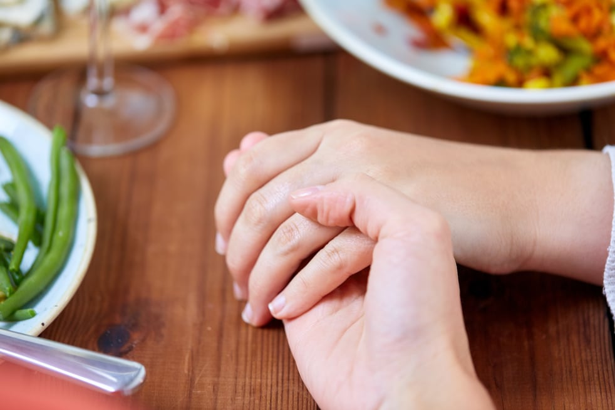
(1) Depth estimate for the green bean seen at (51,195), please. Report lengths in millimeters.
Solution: Approx. 488 millimeters.
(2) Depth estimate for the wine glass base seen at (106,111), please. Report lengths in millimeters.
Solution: Approx. 584 millimeters.
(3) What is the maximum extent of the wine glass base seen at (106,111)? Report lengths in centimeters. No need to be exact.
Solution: Approx. 8 centimeters.
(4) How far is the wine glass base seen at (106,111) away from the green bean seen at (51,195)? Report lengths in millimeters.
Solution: Approx. 107 millimeters.
